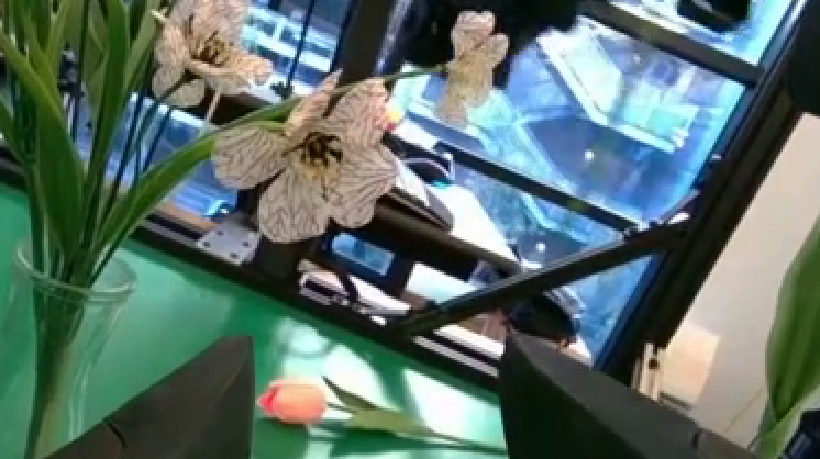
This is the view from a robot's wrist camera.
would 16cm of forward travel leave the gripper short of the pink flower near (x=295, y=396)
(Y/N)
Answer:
Y
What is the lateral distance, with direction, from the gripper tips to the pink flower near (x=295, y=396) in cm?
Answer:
left: 2.6
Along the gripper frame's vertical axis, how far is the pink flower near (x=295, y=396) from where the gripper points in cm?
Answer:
down: 22.5
